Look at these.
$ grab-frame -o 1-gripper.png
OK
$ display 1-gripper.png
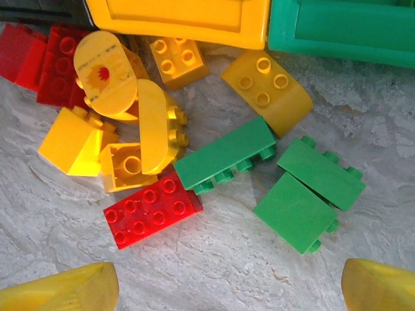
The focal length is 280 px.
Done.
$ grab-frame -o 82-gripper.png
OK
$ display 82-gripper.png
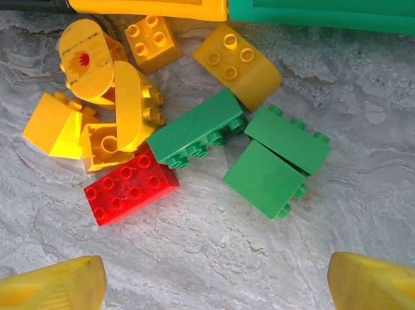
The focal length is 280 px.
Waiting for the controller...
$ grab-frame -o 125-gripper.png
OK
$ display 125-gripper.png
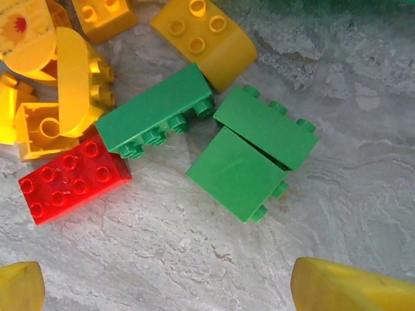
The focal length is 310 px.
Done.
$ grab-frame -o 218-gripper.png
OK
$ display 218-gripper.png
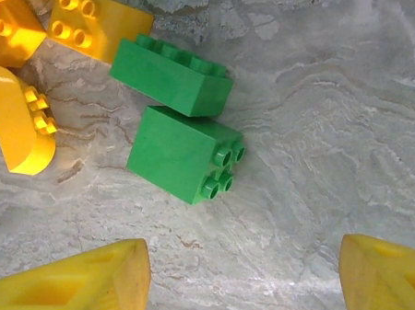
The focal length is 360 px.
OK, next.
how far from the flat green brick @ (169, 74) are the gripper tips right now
90 millimetres from the fingertips.
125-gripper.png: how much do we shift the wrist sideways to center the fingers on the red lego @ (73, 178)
Roughly 55 millimetres left.
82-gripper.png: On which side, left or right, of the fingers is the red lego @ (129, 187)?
From what I can see, left.
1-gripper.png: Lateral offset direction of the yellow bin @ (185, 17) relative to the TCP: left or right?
Pretty sure it's left.
